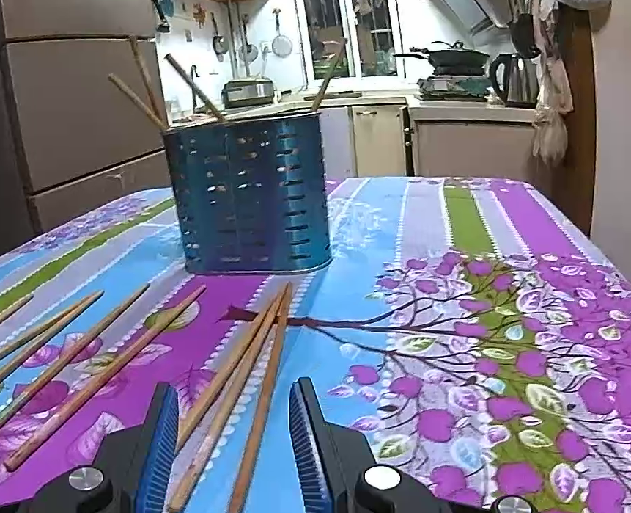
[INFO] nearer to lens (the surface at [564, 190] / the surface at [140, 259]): The surface at [140, 259]
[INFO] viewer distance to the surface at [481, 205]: 57.9 centimeters
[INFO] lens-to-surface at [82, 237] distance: 58.8 centimeters
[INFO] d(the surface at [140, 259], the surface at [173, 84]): 224.6 centimeters
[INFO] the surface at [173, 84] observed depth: 239.3 centimeters
